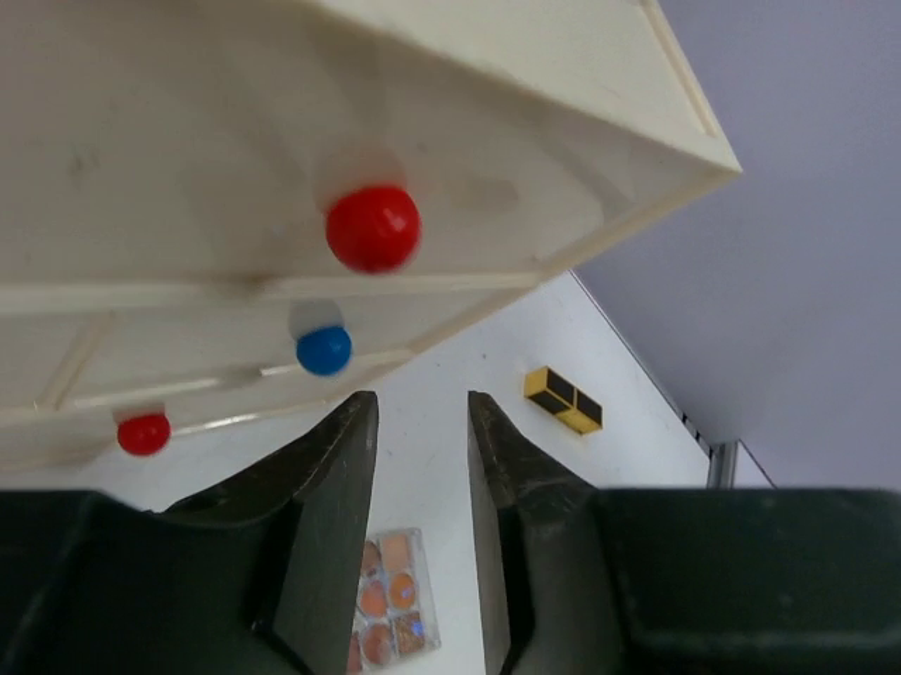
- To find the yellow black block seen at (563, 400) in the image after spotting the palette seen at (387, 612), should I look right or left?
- Right
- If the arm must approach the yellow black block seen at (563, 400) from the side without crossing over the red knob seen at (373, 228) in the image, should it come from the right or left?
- Right
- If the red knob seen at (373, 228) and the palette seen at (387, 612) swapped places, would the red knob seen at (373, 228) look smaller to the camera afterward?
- Yes
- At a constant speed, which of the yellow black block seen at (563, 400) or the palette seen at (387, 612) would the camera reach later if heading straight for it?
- The yellow black block
